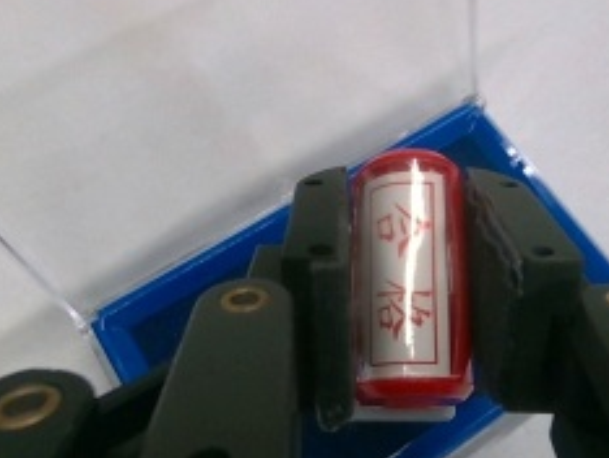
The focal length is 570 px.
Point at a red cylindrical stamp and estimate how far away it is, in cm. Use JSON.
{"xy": [407, 186], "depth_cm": 10.6}
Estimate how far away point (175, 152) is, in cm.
19.0
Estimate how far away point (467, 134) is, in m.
0.178
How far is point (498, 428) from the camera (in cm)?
16.2
